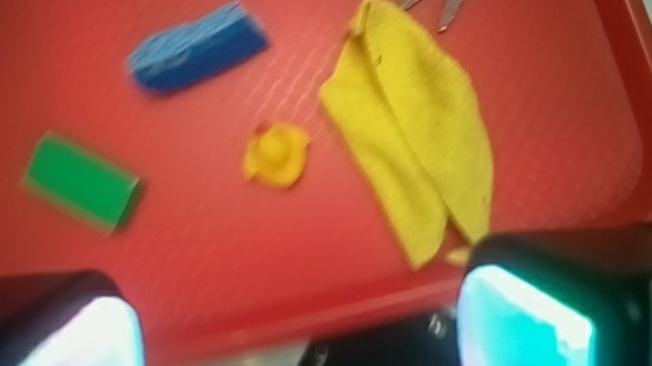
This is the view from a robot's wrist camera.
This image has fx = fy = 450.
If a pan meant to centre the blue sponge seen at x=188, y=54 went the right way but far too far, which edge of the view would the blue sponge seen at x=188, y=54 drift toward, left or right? right
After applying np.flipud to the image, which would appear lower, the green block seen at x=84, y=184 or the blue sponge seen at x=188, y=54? the blue sponge
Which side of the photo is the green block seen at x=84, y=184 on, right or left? left
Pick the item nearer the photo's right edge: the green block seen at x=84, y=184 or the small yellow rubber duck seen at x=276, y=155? the small yellow rubber duck
